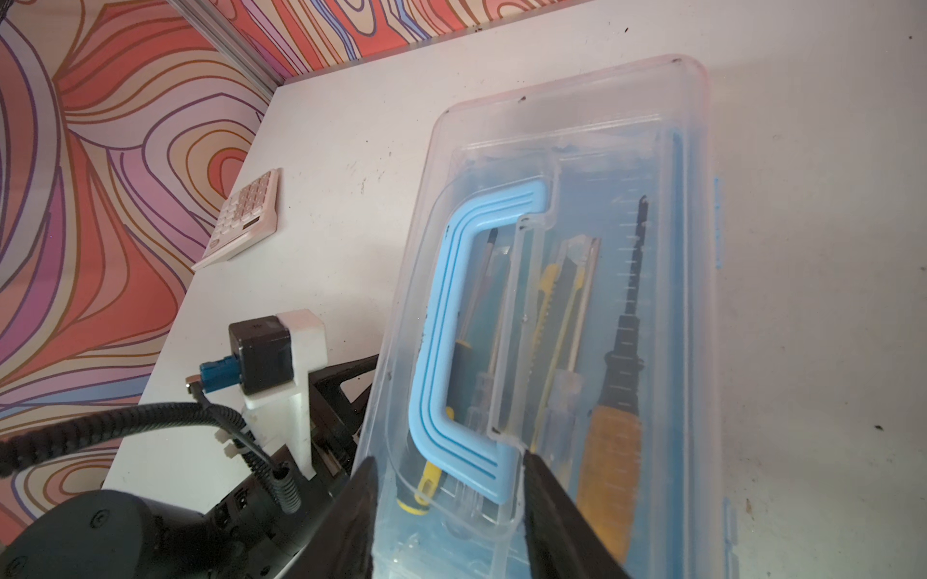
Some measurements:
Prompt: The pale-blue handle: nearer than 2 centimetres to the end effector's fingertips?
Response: No.

